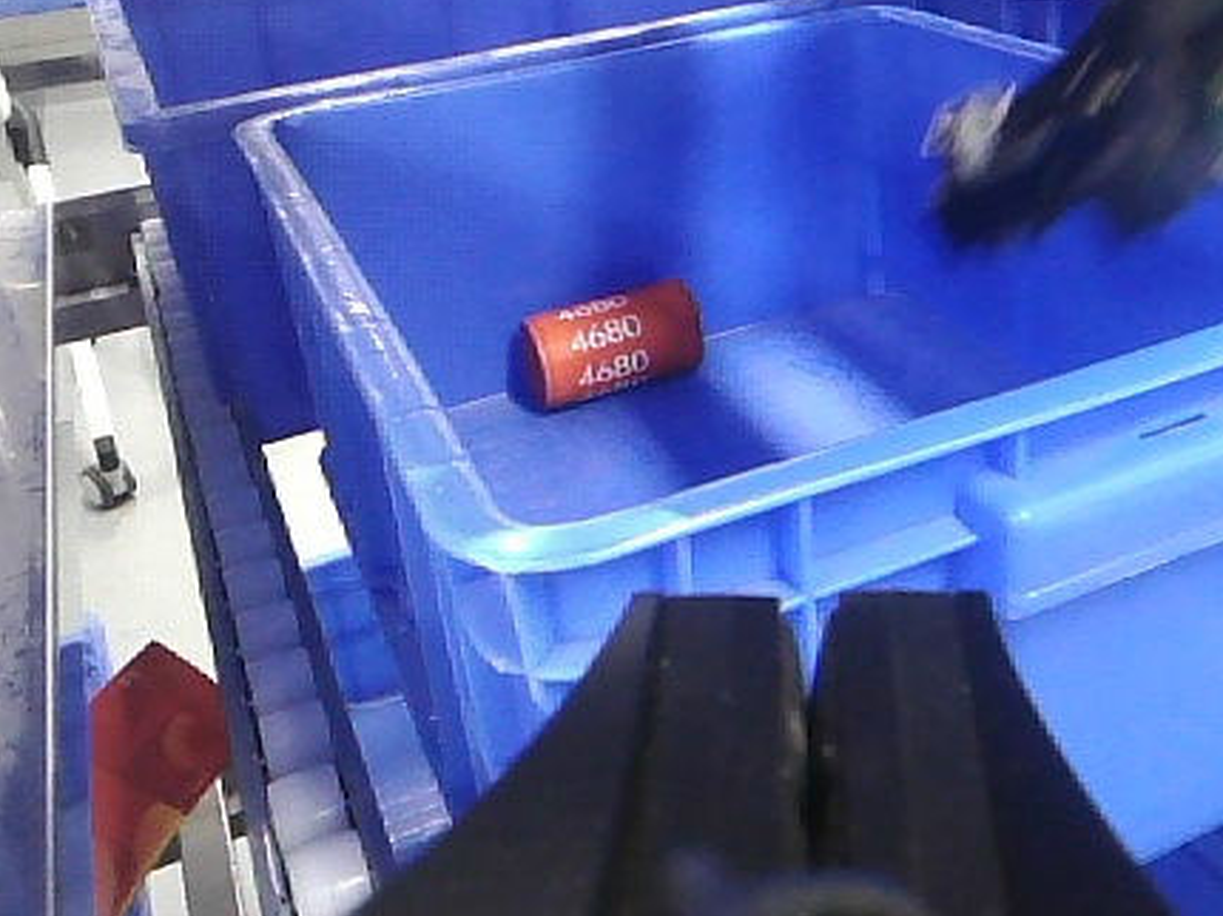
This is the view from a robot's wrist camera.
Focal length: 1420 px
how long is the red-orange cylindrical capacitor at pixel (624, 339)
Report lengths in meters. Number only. 0.083
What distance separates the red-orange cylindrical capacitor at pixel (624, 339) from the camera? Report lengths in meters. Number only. 0.660
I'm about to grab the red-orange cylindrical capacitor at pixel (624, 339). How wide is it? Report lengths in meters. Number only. 0.045
